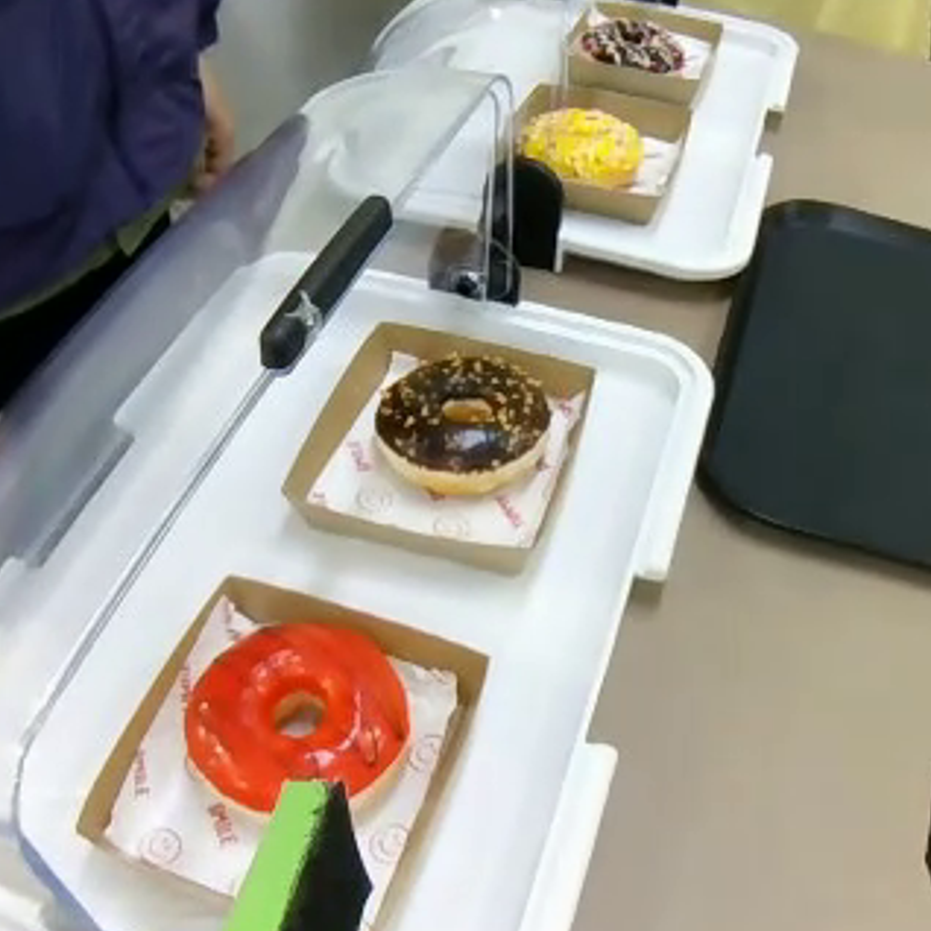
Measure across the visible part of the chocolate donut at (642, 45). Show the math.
Real size ≈ 9.0 cm
Edges: (584, 35), (682, 53)
Apparent size = √((682 − 584)² + (53 − 35)²) = 100 px
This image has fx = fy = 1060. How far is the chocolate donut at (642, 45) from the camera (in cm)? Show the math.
Depth = focal length × real size / apparent size = 1060 × 9.0 / 100 = 95.4 cm
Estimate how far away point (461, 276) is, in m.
0.609
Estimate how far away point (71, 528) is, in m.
0.309
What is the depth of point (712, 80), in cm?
93.6
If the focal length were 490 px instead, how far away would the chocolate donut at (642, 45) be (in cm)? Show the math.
Depth = focal length × real size / apparent size = 490 × 9.0 / 100 = 44.1 cm
